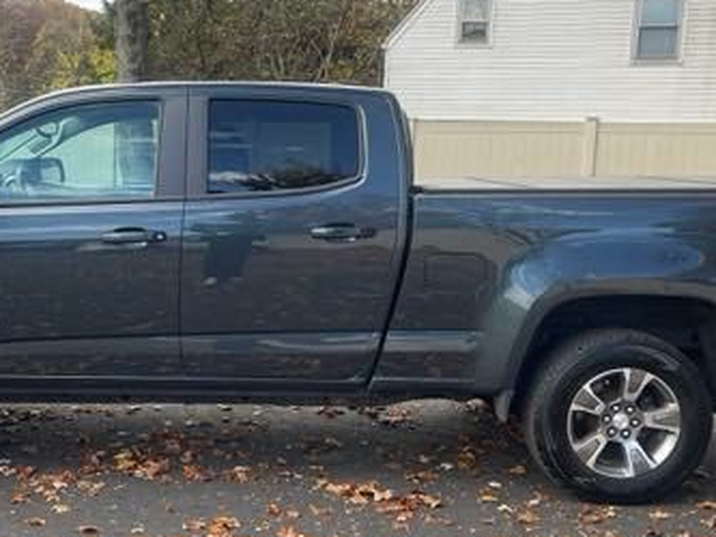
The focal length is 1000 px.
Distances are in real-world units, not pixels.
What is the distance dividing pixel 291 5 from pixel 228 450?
72.5ft

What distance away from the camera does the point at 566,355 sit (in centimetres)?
484

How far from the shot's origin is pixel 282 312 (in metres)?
4.74

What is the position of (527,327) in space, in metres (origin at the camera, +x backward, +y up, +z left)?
(-4.71, -0.27, -0.78)

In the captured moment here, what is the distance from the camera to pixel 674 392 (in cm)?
483

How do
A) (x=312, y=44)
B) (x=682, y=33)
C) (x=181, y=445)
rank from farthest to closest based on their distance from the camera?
(x=312, y=44) → (x=682, y=33) → (x=181, y=445)

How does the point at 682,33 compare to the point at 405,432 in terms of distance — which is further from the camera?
the point at 682,33

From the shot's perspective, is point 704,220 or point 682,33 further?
point 682,33

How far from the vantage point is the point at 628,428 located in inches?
192

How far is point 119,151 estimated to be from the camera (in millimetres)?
4783

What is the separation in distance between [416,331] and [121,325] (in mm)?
1407

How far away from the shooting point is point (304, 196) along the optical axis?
15.6 ft

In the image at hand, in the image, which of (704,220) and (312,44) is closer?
(704,220)

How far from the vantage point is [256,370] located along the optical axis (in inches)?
188

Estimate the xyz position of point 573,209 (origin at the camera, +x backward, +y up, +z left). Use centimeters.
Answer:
(-476, 27, -98)

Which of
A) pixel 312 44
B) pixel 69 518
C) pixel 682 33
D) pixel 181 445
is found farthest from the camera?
pixel 312 44

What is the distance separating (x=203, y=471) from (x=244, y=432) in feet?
2.39

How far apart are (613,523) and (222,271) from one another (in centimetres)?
213

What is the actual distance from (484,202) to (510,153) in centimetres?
927

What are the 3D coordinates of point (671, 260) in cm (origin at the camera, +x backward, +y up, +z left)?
(-474, 3, -142)

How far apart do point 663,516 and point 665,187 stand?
154cm

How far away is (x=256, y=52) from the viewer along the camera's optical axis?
85.8 ft

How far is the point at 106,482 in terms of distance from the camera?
483 centimetres
